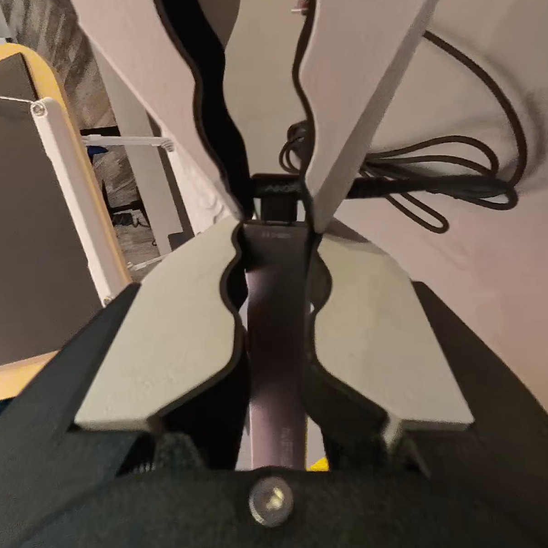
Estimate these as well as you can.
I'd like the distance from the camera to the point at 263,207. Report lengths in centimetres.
11 centimetres
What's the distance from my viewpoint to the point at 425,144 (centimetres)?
24 centimetres
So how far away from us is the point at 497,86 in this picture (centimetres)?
20 centimetres
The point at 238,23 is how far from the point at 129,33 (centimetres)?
34 centimetres
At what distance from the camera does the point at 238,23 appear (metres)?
0.34 metres
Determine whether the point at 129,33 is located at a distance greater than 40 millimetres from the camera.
Yes
